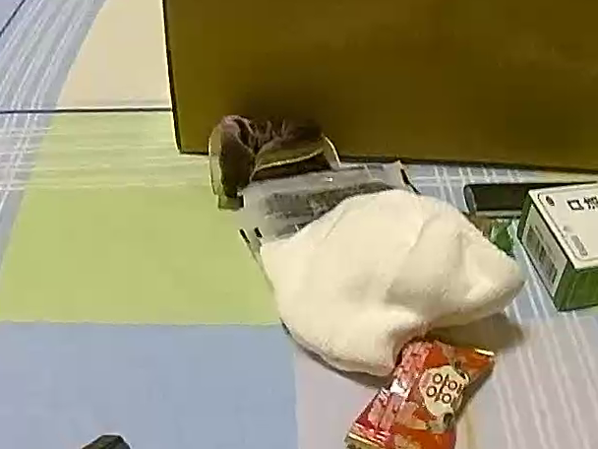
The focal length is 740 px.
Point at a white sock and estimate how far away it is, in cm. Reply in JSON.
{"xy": [388, 281], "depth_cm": 30.2}
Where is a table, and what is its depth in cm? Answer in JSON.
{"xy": [73, 251], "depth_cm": 34.7}
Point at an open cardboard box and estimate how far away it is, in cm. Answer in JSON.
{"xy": [466, 44], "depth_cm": 35.9}
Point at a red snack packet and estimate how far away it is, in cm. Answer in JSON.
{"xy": [422, 399], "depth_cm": 29.0}
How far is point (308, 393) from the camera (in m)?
0.304
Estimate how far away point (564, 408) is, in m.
0.310
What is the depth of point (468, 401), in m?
0.309
